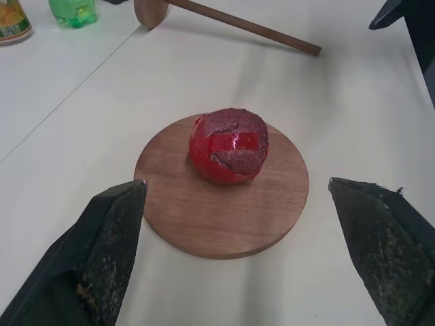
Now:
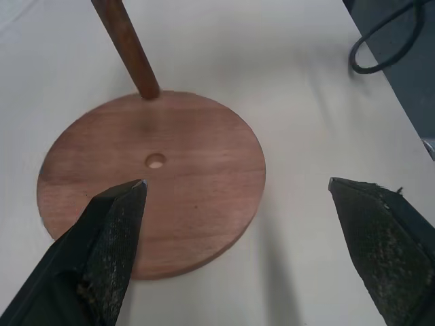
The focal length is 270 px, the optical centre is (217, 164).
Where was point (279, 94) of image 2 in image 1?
[326, 126]
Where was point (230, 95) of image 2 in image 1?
[284, 121]
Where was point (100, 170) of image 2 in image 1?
[173, 164]
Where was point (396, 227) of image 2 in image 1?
on the gripper
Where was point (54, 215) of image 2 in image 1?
hidden
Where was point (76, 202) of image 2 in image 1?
[153, 184]
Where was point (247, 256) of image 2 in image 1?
[273, 252]
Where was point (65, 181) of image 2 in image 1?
[147, 168]
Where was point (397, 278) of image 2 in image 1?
on the gripper
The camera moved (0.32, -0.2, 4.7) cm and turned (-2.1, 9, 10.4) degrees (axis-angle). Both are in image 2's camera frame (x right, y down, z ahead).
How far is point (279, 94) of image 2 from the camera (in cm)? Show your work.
In image 1: (326, 126)
Lens distortion: small
Without the rotation = (326, 126) rotated by (2.1, -9, -10.4) degrees = (271, 103)
Disparity in y = 103 − 94 = 9 px, too small to triangulate
Estimated depth ≈ 24.1 cm
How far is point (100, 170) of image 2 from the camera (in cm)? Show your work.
In image 1: (173, 164)
Lens distortion: small
Without the rotation = (173, 164) rotated by (2.1, -9, -10.4) degrees = (128, 166)
Disparity in x = 128 − 100 = 28 px
Pixels from centre = 128 − 217 = -89 px
Depth = (focal length × move right − pixels from centre × move ahead) ÷ disparity = (270 × 0.32 − (-89) × 4.7) ÷ 28 = (86.4 − (-418.3)) ÷ 28 = 504.7 ÷ 28 = 18.0 cm
